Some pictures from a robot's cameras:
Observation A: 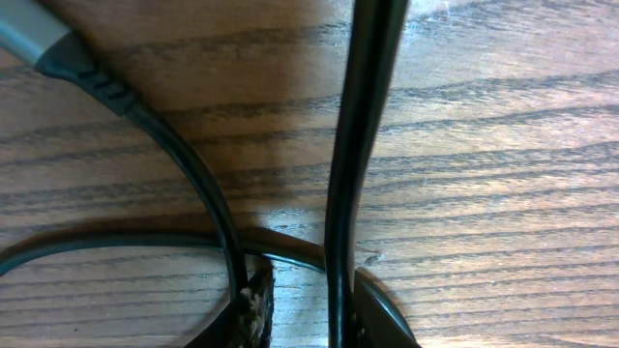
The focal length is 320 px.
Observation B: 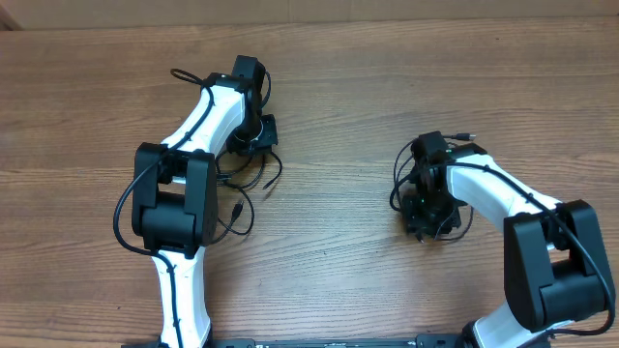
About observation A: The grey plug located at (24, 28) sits 6 cm from the camera.
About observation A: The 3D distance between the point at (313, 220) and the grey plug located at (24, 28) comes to 7 cm.
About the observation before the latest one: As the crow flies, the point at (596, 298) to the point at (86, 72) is 18 cm.
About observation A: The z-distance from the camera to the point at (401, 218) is 9 cm.
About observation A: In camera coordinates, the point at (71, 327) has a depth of 10 cm.
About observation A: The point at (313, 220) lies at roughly 9 cm from the camera.
